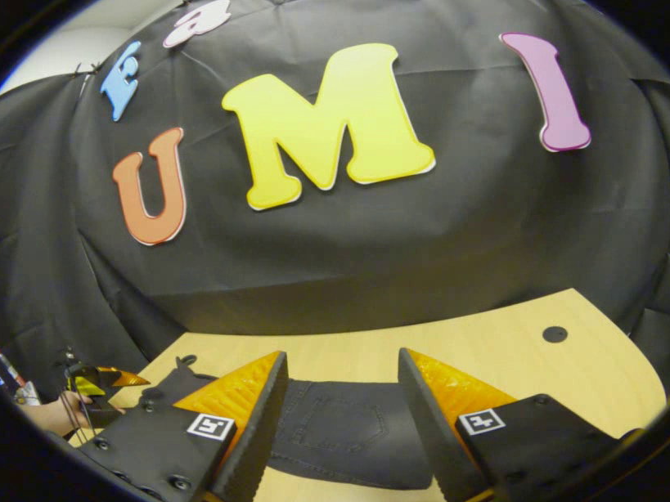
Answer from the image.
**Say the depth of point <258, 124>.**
roughly 44.7 cm

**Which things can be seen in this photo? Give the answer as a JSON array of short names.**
["gripper jaws", "square black-and-white markers", "wooden table", "dark fabric", "black backdrop", "colorful letters", "second gripper", "hand"]

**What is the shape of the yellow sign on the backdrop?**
A capital letter M

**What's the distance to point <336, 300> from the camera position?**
roughly 56.0 cm

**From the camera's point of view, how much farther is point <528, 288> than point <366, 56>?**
roughly 10.9 cm

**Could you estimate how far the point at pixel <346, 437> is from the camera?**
roughly 28.6 cm

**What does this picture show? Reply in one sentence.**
A gripper with two black and orange jaws reaches over a wooden table with a dark piece of fabric on it, in front of a black backdrop decorated with colorful letters.

